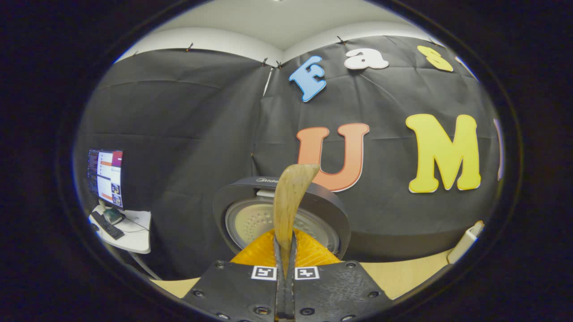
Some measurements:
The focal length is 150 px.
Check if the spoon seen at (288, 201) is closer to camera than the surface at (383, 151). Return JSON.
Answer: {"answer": true}
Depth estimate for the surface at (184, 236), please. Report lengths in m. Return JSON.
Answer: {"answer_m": 0.668}
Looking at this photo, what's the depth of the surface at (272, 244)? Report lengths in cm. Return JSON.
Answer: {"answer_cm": 10.8}
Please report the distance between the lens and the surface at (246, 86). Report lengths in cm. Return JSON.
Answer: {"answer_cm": 85.0}
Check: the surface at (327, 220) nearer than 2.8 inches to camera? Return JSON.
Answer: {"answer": false}
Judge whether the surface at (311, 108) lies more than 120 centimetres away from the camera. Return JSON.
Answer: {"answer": false}
